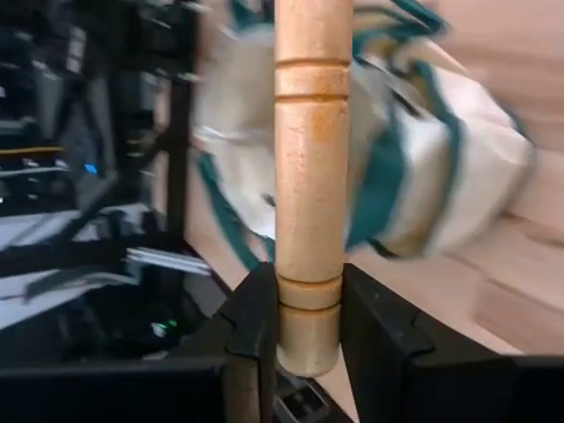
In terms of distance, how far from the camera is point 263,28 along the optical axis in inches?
8.93

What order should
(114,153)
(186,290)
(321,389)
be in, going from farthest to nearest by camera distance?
(114,153) → (186,290) → (321,389)

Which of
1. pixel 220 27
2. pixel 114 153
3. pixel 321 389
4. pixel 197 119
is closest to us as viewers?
pixel 321 389

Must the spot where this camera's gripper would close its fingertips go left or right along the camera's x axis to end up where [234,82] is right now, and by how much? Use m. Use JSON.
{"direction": "left", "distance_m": 0.047}

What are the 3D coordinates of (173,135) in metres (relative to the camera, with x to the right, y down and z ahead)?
(-0.195, -0.135, 0.678)

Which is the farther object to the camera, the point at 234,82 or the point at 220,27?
the point at 220,27

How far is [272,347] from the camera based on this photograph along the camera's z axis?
0.246 feet

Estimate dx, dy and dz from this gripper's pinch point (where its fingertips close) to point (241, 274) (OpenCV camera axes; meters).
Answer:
(-0.071, 0.077, 0.471)

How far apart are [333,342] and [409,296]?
26.1 centimetres

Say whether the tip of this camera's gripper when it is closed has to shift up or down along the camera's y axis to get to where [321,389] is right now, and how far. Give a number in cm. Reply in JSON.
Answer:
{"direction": "down", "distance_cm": 18.7}

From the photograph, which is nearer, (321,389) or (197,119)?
(321,389)

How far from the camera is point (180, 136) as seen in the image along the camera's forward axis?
2.244 ft

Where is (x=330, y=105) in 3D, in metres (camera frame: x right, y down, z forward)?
(0.010, -0.022, 0.081)

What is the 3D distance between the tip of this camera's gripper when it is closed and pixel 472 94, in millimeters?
207

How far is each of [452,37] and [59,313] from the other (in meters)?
3.152

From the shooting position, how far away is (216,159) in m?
0.296

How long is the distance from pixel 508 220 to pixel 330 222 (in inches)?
8.82

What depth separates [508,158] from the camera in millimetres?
236

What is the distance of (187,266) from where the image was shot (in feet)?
2.260

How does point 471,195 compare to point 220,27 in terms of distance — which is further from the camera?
point 220,27

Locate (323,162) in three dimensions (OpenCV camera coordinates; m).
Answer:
(0.009, -0.011, 0.083)

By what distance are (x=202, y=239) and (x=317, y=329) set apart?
615 millimetres

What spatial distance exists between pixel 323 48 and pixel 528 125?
8.82 inches

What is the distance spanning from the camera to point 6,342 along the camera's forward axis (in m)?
2.562

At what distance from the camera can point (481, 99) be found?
24.8cm

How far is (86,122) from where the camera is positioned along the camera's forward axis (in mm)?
1057

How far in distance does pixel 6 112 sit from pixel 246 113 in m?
3.255
